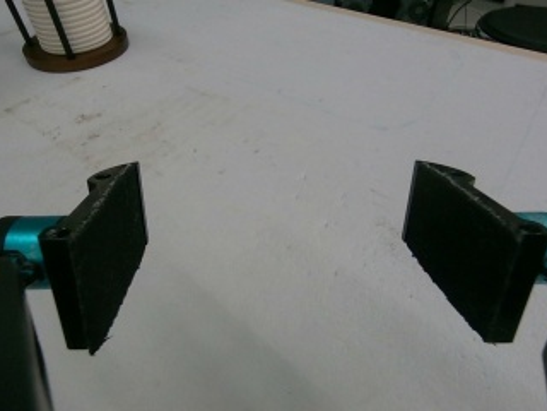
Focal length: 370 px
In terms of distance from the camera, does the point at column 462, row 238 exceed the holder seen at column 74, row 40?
No.
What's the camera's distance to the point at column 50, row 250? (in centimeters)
6.6 cm.
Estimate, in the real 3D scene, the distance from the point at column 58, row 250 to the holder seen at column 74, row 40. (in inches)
14.3 in.
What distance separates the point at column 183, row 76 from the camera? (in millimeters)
344 mm.
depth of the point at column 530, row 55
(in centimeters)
38.1 cm.
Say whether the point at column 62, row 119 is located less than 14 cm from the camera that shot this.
No.
